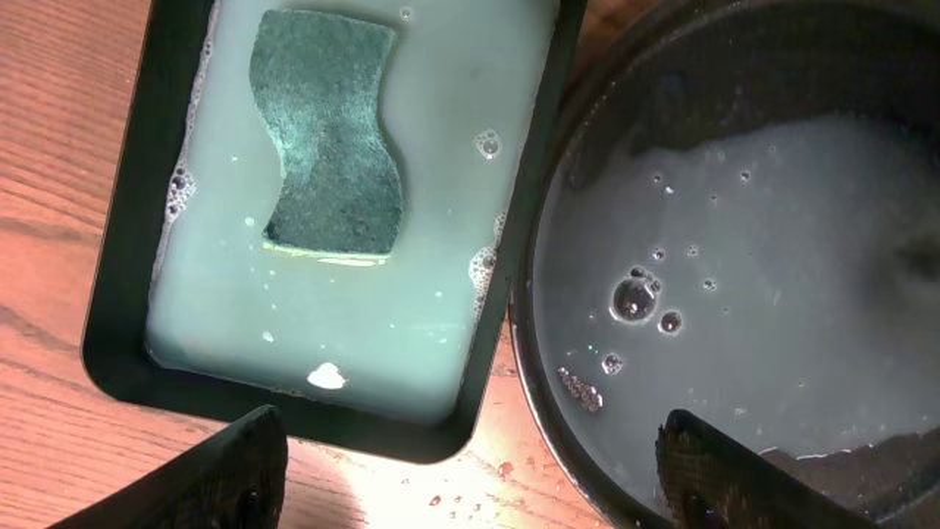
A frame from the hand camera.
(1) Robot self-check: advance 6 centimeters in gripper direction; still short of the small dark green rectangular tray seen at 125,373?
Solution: Yes.
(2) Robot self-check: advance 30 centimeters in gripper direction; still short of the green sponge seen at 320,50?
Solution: No.
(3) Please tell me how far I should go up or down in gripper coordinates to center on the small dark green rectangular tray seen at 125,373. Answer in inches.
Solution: Down 3.2 inches.
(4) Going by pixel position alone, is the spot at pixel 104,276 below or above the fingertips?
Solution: Above.
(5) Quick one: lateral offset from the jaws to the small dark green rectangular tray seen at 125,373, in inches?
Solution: Left 6.9 inches.
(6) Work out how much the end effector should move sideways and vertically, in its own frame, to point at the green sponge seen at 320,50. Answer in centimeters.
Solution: Left 7.8 centimeters, up 6.4 centimeters.
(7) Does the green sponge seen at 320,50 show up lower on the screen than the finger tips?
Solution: No.
